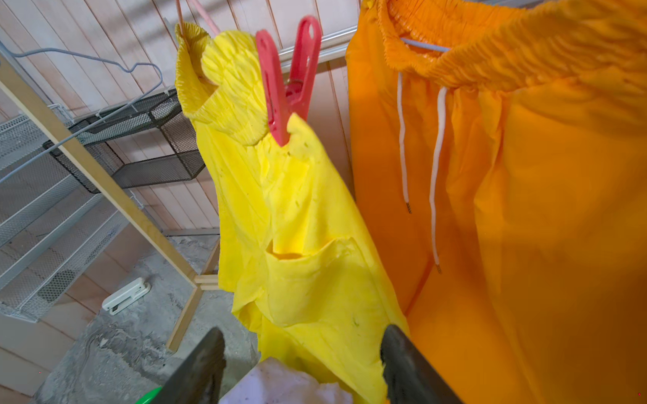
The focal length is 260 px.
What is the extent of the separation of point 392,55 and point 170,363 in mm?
627

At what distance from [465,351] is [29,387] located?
2.988 feet

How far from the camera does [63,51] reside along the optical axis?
49.3cm

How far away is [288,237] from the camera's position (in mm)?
152

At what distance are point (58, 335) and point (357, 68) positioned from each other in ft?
2.95

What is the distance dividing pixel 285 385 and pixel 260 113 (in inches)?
12.83

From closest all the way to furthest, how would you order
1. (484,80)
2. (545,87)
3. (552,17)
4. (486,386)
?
(552,17), (545,87), (484,80), (486,386)

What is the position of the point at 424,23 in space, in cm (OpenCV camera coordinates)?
(9.7, -16.3, 25.3)

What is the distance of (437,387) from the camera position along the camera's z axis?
0.224 ft

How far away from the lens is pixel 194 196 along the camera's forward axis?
0.73 meters

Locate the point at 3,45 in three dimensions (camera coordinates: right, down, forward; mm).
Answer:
(-716, -328, 509)

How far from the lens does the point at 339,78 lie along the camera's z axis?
44.9cm

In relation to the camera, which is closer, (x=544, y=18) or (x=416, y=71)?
(x=544, y=18)

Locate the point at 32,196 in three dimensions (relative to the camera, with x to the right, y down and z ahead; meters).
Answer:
(-0.624, -0.011, 0.501)

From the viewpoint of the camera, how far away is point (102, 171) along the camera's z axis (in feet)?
1.30

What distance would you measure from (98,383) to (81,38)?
670mm

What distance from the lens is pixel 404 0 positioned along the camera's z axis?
26.4cm

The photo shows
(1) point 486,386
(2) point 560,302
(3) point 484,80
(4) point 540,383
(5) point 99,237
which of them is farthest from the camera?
(5) point 99,237

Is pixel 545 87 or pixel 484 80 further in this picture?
pixel 484 80

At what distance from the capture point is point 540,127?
0.17m

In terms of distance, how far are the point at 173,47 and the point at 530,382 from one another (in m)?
0.68

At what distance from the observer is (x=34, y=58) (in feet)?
1.71

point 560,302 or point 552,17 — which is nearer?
point 552,17
